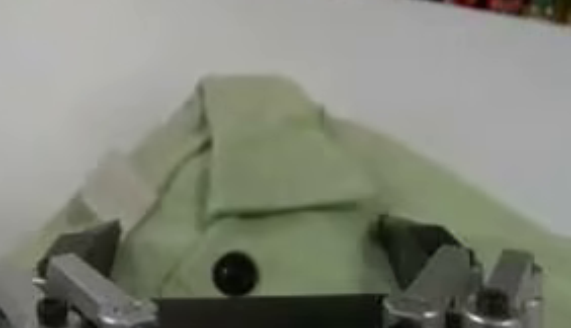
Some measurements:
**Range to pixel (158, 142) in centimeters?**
31.4 centimeters

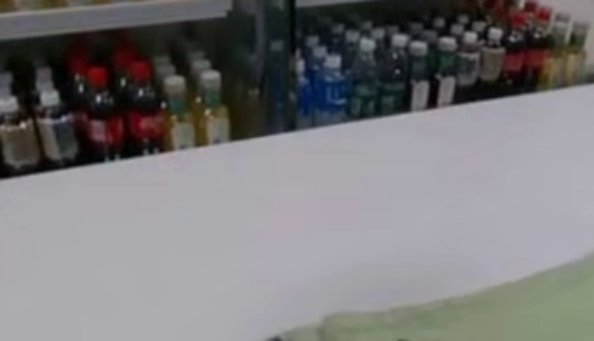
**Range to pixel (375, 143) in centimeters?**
39.7 centimeters

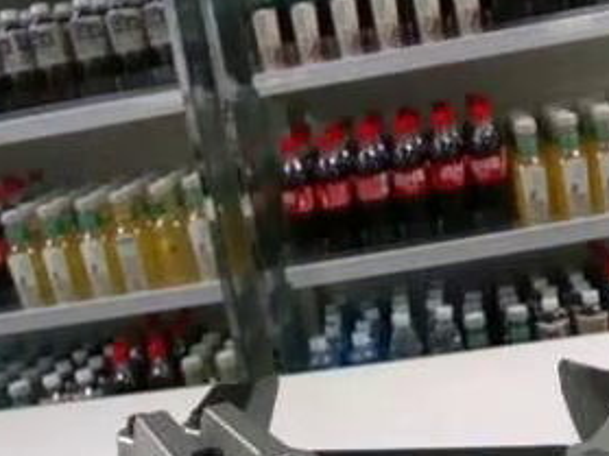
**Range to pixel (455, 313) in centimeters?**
142.4 centimeters

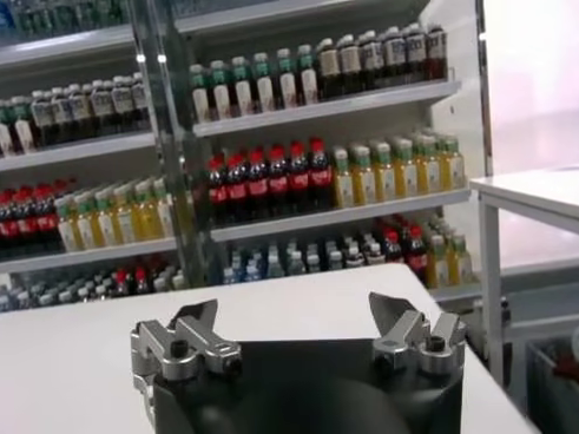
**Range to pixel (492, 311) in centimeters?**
115.6 centimeters

